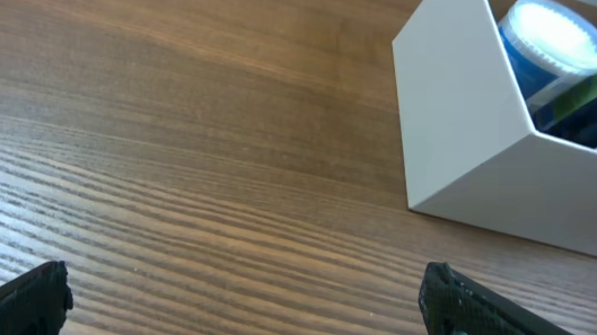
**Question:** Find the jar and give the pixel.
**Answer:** (556, 38)

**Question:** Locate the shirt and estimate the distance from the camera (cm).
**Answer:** I don't see any shirt in this image.

